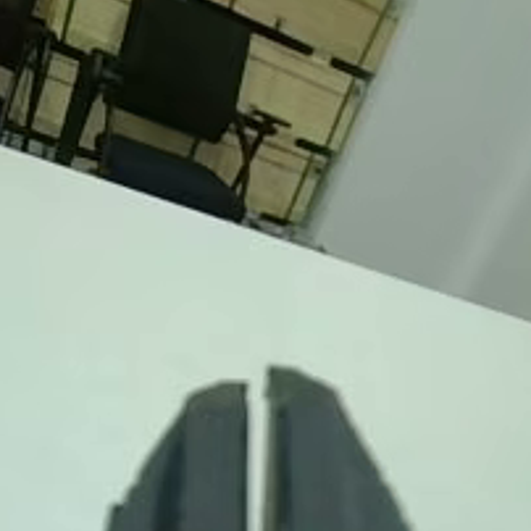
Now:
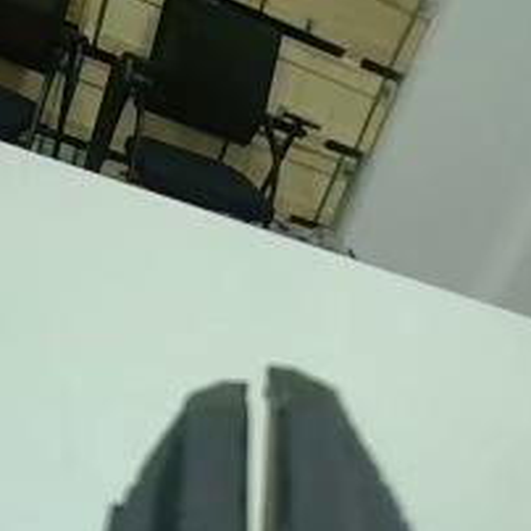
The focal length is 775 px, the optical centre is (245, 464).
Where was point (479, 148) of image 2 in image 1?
[448, 147]
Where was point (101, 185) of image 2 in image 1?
[75, 180]
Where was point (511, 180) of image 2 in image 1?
[479, 178]
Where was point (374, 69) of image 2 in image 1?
[343, 68]
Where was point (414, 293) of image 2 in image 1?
[384, 288]
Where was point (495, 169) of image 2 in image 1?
[463, 168]
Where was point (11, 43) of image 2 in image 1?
out of view
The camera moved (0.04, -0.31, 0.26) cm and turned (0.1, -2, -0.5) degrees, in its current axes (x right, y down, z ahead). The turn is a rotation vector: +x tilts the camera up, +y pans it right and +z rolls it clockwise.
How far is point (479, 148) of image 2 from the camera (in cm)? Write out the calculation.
Same point in image 1: (448, 147)
Lens distortion: small
With the camera's turn undone = (448, 147) rotated by (-0.1, 2, 0.5) degrees = (480, 147)
Shift in x = 480 - 479 = 1 px, too small to triangulate
Depth by eye ~ 306.2 cm
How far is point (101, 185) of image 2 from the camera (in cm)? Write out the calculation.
Same point in image 1: (75, 180)
Lens distortion: small
With the camera's turn undone = (75, 180) rotated by (-0.1, 2, 0.5) degrees = (106, 182)
Shift in x = 106 - 101 = 5 px, too small to triangulate
Depth by eye ~ 63.1 cm
